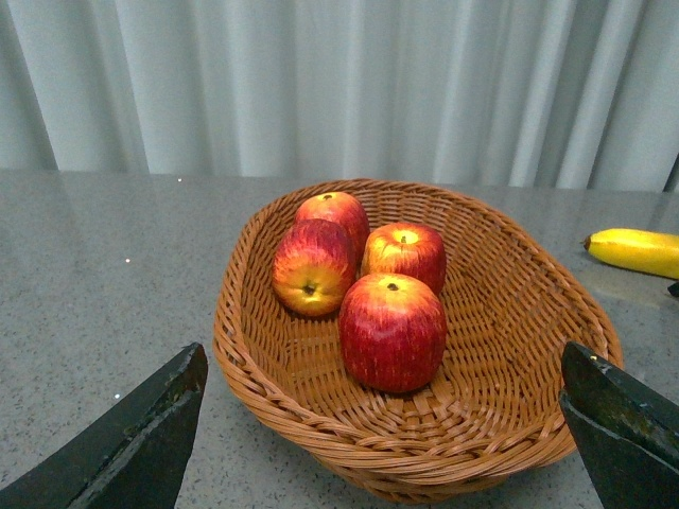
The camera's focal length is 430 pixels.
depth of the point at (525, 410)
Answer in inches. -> Approximately 9.8 inches
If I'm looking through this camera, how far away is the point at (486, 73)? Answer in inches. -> Approximately 23.3 inches
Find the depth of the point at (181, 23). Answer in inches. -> Approximately 22.9 inches
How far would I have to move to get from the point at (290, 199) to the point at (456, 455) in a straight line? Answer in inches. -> Approximately 11.4 inches
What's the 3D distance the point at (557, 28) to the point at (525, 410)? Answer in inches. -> Approximately 20.5 inches
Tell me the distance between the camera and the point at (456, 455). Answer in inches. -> Approximately 6.6 inches
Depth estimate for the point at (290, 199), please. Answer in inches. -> Approximately 16.0 inches
